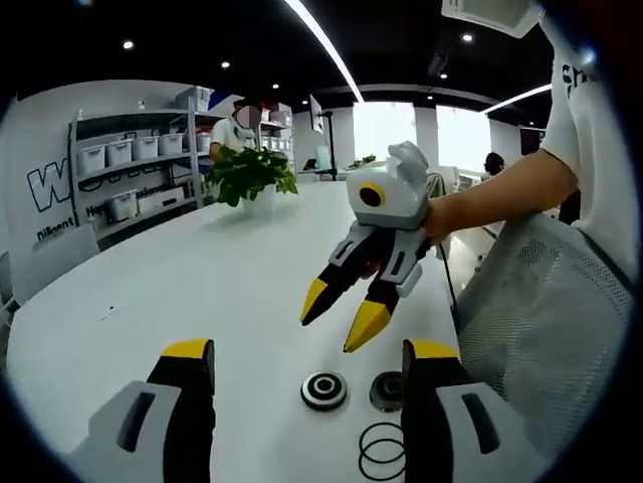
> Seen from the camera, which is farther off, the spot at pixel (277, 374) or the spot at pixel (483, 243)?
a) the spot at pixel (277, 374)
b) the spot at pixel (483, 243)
b
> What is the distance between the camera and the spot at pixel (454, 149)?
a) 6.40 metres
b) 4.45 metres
b
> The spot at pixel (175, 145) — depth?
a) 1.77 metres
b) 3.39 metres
a
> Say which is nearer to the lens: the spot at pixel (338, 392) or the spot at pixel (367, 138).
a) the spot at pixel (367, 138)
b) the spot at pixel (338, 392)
b
